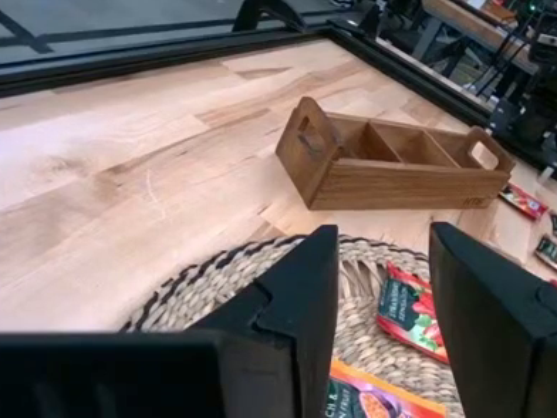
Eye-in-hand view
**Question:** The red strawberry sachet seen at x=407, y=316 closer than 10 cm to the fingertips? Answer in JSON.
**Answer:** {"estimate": false}

